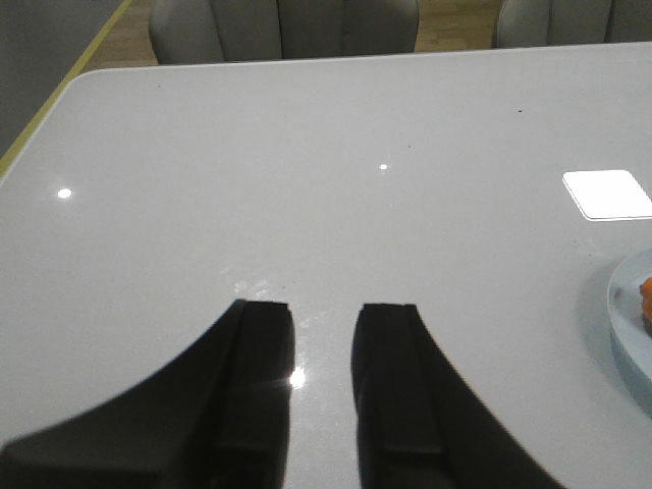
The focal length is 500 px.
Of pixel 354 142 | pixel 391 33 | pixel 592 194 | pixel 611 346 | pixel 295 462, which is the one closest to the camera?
pixel 295 462

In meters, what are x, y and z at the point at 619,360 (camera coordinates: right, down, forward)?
(0.221, 0.104, 0.380)

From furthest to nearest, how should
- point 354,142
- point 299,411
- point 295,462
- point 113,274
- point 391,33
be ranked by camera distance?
point 391,33
point 354,142
point 113,274
point 299,411
point 295,462

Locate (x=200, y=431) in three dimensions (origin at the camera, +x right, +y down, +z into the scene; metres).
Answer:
(-0.018, 0.029, 0.070)

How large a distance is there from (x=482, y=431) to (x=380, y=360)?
0.023 metres

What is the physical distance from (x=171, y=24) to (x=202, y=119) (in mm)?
330

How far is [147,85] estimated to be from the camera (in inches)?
29.77

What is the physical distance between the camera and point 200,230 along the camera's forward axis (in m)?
0.511

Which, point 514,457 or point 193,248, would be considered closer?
point 514,457

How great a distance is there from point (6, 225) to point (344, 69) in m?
0.499

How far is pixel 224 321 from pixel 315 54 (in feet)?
3.309

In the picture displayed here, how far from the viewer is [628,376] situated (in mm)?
370

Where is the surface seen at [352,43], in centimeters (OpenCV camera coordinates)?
(5.3, -36.0, 101.2)

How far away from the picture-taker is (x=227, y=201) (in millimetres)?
544

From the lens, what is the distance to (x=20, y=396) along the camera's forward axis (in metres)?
0.381

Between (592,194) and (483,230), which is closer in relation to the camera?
(483,230)

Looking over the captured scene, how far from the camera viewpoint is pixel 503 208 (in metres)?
0.517

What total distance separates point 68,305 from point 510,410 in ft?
1.228

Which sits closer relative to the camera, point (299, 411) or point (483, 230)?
point (299, 411)

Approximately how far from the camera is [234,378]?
87 mm

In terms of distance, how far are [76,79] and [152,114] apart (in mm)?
182

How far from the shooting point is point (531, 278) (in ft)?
1.465

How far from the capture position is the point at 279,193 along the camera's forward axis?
55.2 centimetres
